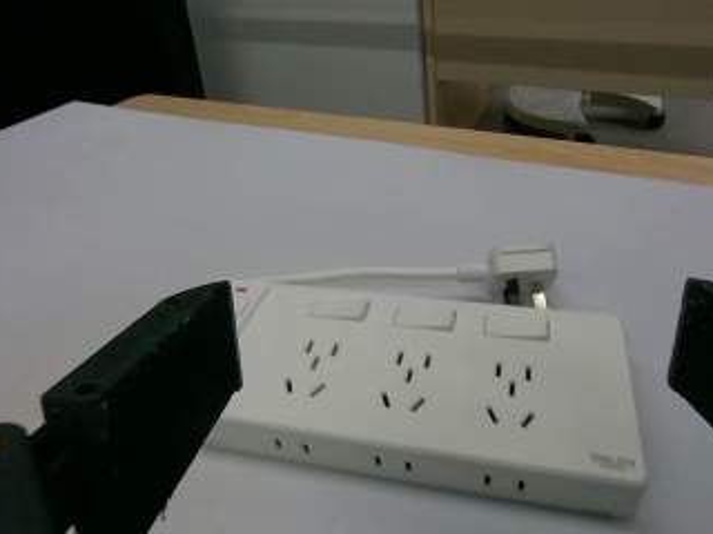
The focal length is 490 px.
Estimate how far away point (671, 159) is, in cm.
43.9
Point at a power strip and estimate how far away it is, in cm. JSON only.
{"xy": [431, 392], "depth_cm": 20.3}
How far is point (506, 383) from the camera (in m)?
0.203
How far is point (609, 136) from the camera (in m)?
1.791
